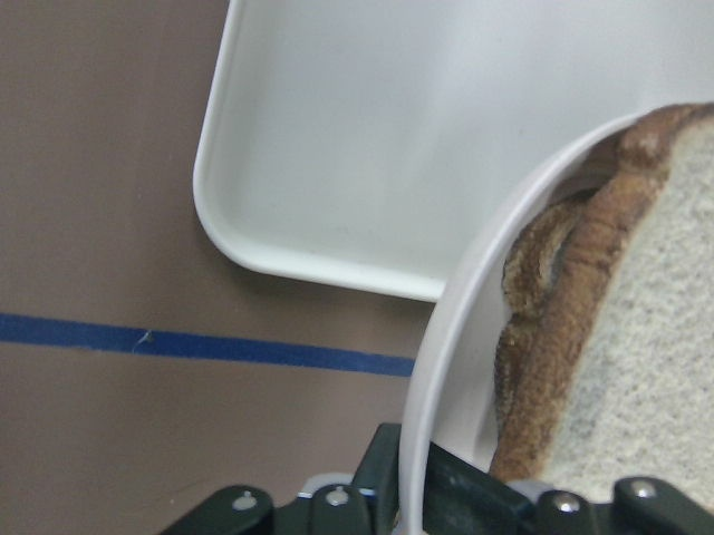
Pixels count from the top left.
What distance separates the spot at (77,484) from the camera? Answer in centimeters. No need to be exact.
20cm
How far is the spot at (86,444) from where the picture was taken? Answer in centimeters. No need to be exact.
20cm
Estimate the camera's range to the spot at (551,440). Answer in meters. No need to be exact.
0.14m
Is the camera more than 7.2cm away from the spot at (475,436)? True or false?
true
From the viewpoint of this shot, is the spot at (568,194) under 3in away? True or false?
false
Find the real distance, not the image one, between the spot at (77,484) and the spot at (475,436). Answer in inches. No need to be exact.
6in
